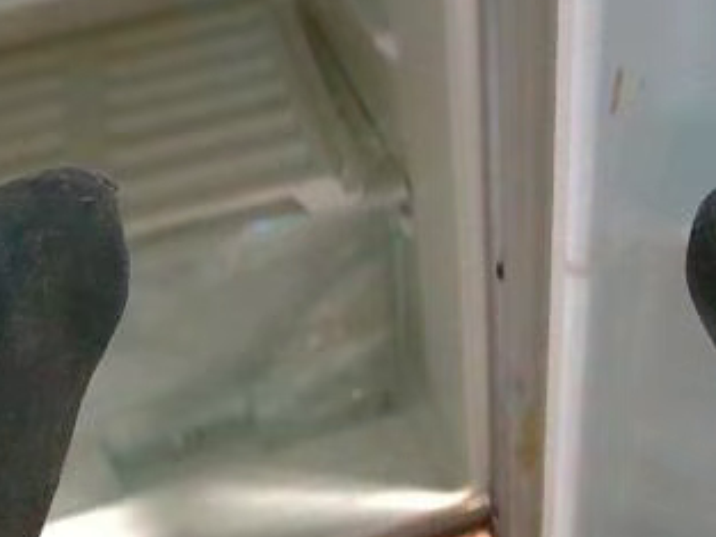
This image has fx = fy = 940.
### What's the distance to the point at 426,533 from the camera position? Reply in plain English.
In this image, the depth of the point at 426,533 is roughly 70.2 centimetres.

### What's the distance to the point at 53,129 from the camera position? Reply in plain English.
In this image, the depth of the point at 53,129 is roughly 63.8 centimetres.

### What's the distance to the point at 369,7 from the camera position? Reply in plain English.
In this image, the depth of the point at 369,7 is roughly 54.4 centimetres.

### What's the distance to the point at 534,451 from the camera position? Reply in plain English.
In this image, the depth of the point at 534,451 is roughly 55.2 centimetres.

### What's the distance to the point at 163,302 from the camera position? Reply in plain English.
In this image, the depth of the point at 163,302 is roughly 60.1 centimetres.

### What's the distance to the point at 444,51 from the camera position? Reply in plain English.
In this image, the depth of the point at 444,51 is roughly 45.0 centimetres.

